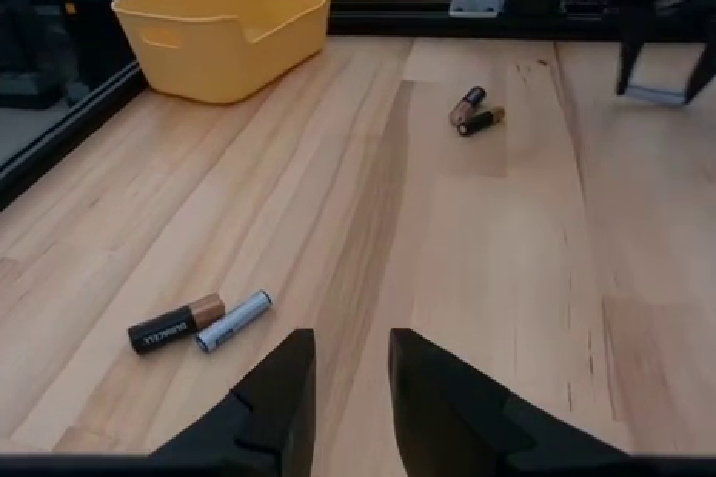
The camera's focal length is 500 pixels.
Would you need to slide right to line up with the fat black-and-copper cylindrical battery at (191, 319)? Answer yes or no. No.
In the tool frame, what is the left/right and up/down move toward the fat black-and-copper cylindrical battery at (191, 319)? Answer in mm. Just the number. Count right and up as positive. -66, -56
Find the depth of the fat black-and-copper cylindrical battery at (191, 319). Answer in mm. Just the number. 251
